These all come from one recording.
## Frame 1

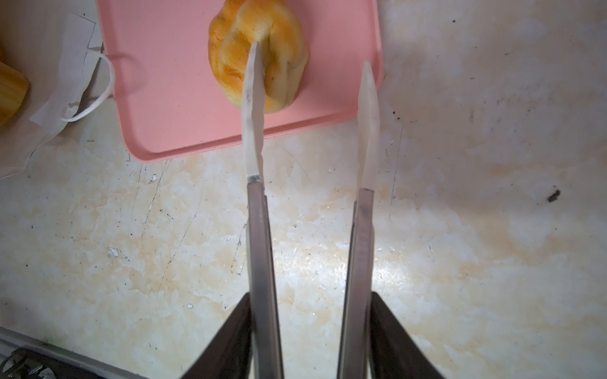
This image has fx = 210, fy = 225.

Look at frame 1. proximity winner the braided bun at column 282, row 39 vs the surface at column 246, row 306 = surface at column 246, row 306
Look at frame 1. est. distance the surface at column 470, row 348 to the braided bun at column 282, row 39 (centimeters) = 25
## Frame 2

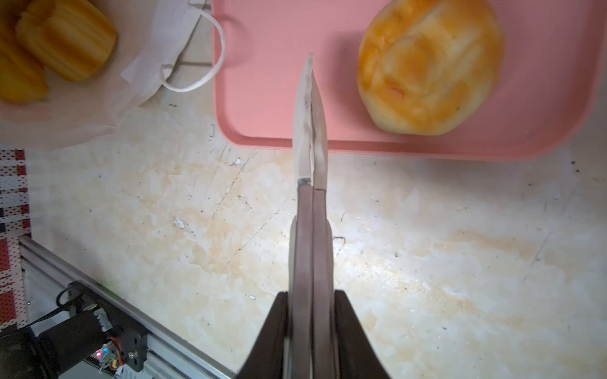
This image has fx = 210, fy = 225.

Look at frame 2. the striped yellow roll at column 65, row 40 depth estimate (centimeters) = 23
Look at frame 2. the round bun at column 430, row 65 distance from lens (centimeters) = 11
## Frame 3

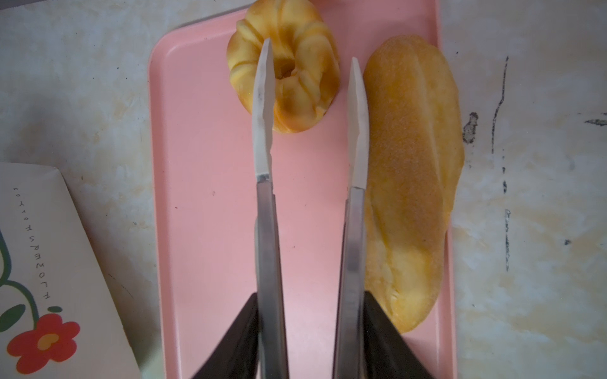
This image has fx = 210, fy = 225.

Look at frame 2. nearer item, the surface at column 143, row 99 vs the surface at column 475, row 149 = surface at column 475, row 149
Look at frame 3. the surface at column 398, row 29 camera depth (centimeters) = 17
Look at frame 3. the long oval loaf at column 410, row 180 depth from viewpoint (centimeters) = 11
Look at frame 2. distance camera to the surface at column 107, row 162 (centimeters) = 31
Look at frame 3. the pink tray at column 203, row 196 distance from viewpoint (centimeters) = 22
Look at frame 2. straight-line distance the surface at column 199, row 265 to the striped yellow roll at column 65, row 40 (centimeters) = 28
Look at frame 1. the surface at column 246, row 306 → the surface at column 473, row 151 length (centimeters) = 17
